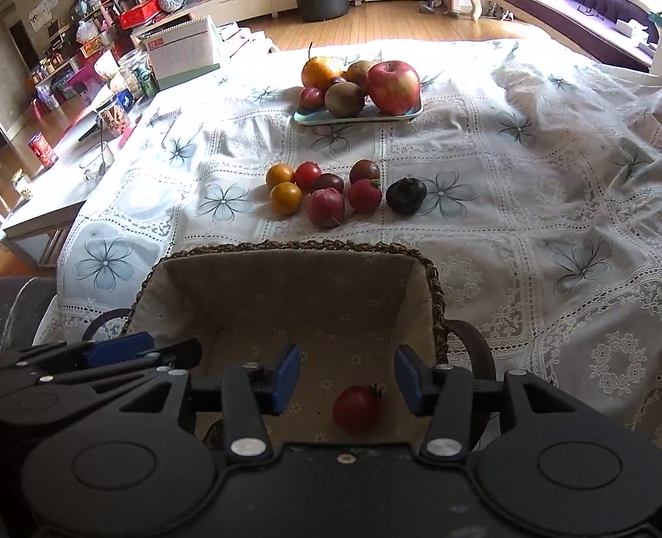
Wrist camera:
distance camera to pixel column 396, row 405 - 23.3 cm.
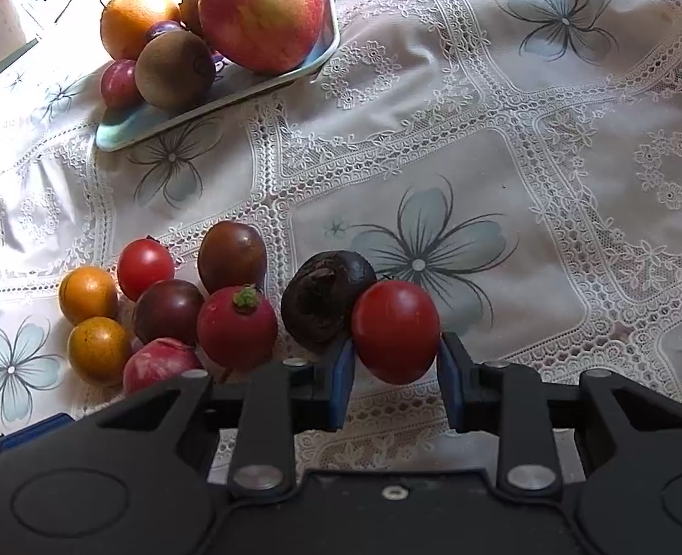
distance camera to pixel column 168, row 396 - 8.7 cm.
